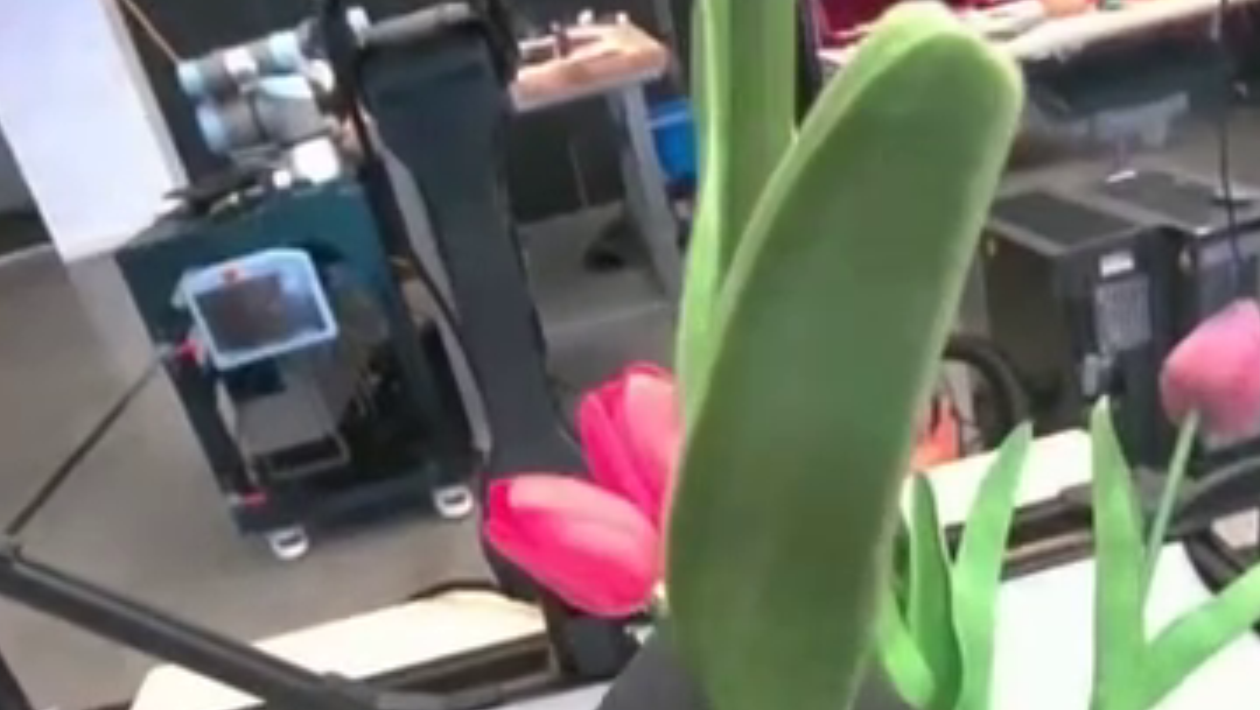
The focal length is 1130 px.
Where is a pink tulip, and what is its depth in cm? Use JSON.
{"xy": [1219, 361], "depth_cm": 36.0}
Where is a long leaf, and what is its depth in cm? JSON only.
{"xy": [789, 708], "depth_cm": 7.7}
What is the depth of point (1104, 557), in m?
0.36
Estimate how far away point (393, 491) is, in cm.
290.1
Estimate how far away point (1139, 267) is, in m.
2.13
